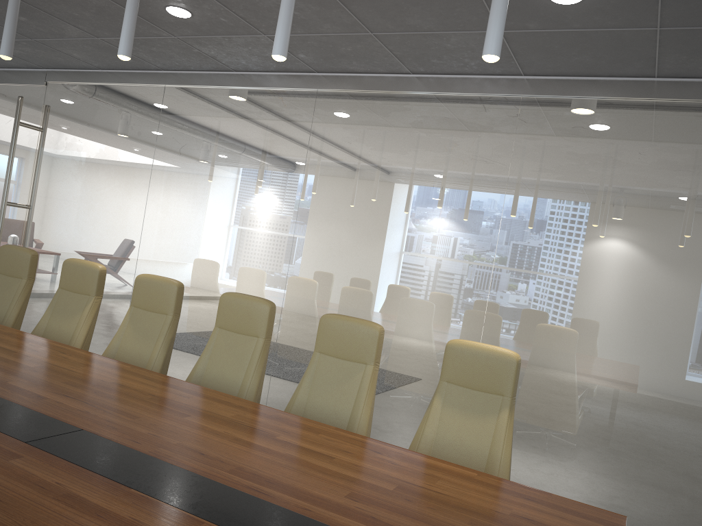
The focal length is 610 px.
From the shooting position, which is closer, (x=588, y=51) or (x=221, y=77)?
(x=588, y=51)

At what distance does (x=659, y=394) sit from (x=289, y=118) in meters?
4.12

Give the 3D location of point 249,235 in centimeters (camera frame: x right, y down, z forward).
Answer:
(-104, -29, 625)

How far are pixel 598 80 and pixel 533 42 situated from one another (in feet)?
2.71

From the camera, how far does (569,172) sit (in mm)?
4922

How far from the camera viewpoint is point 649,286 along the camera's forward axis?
4618 mm

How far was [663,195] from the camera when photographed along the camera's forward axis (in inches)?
182

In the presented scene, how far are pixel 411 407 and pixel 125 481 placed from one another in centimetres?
361

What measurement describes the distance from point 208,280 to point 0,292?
196 cm

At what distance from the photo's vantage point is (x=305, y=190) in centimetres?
599

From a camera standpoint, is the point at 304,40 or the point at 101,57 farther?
the point at 101,57

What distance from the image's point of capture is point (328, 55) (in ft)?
17.7

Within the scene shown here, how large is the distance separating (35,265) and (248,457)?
3516mm

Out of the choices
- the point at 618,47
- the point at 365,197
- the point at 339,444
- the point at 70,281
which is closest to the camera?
the point at 339,444

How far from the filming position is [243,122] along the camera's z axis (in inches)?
251

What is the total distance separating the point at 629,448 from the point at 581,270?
4.59ft

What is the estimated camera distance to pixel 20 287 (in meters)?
5.04

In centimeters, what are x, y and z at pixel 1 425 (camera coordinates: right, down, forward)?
(-137, 64, 239)

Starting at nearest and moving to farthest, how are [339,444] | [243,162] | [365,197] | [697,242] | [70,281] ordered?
[339,444]
[697,242]
[70,281]
[365,197]
[243,162]

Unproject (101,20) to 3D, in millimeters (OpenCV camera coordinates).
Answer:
(-2236, -2175, 5456)

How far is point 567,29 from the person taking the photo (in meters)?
4.05

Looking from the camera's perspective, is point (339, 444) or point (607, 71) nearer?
point (339, 444)

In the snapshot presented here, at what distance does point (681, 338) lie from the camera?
177 inches
